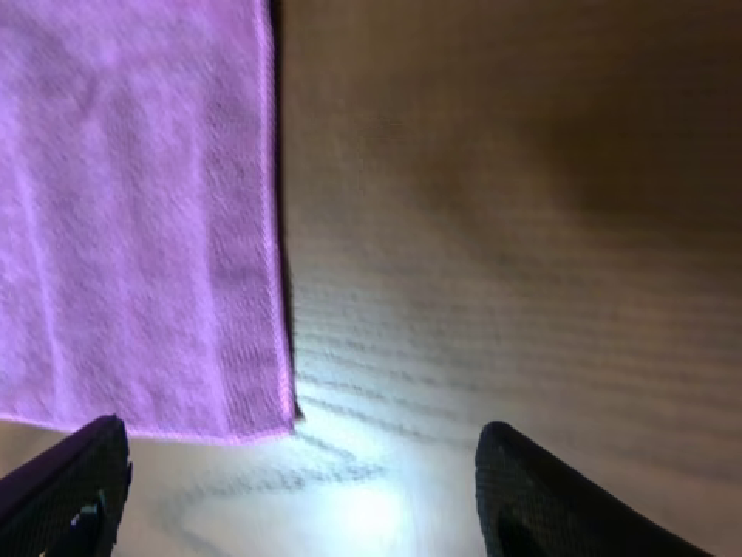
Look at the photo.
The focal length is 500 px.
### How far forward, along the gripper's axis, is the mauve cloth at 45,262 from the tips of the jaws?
13.0cm

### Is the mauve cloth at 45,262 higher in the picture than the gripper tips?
yes

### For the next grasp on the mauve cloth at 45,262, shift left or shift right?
left

